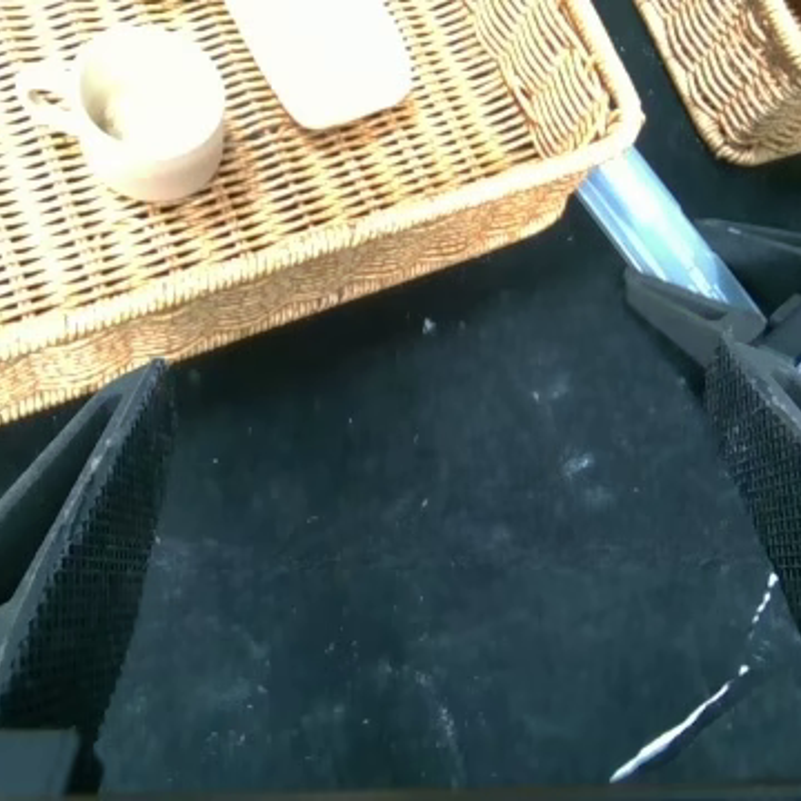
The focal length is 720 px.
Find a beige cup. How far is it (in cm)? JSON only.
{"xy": [132, 99], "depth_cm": 27.8}
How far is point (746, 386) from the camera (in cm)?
10.8
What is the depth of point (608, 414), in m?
0.324
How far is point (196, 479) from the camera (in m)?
0.276
